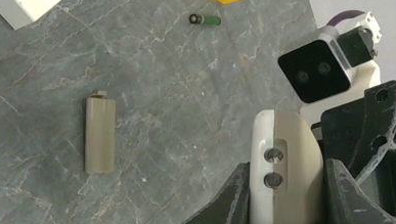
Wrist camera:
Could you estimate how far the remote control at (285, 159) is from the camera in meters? 0.12 metres
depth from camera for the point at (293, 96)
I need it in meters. 0.62 metres
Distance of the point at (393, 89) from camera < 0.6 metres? yes
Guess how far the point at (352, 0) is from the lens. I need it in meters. 0.71 metres
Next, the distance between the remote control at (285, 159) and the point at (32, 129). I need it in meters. 0.24 metres
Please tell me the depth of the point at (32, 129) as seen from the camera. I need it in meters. 0.32 metres
